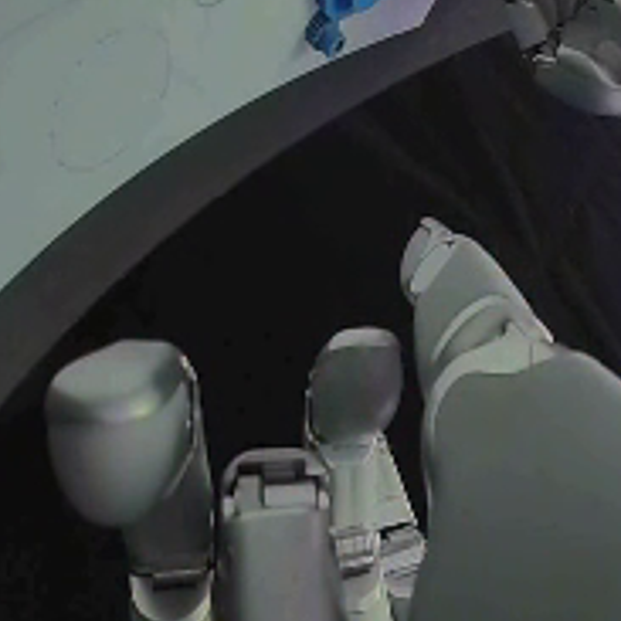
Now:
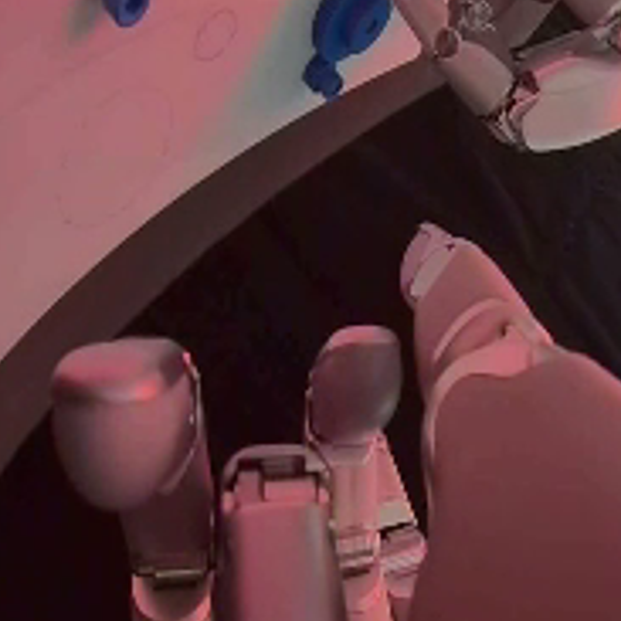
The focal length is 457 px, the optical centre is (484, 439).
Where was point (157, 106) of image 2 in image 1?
[156, 48]
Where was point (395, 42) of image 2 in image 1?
[399, 6]
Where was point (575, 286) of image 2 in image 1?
[574, 272]
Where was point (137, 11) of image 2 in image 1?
out of view
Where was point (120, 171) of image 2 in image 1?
[116, 113]
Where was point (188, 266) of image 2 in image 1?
[183, 223]
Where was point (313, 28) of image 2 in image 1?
out of view
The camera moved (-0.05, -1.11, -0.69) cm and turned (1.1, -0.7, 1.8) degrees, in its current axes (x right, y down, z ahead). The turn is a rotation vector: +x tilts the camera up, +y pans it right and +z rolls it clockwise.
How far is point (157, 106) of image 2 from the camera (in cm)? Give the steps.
Same point in image 1: (156, 48)
Lens distortion: too large to triangulate
Depth by eye ≈ 15.7 cm
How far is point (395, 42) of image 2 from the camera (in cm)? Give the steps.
Same point in image 1: (399, 6)
Lens distortion: too large to triangulate
Depth by eye ≈ 32.0 cm
